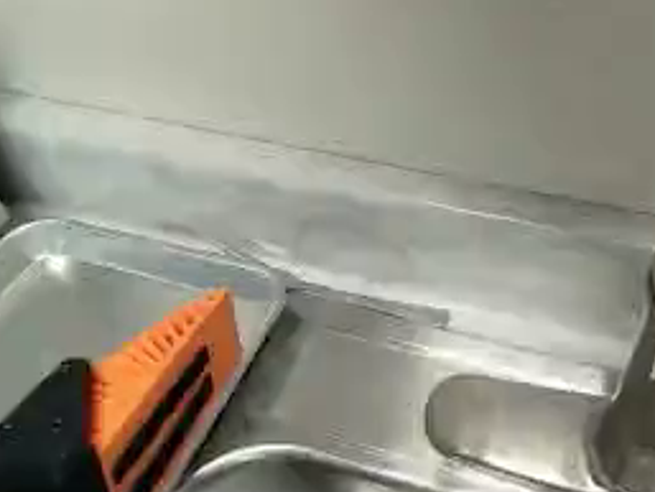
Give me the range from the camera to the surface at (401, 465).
Maybe 38.1 cm.
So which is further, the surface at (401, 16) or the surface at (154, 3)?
Probably the surface at (154, 3).
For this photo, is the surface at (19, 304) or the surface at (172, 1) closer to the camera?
the surface at (172, 1)
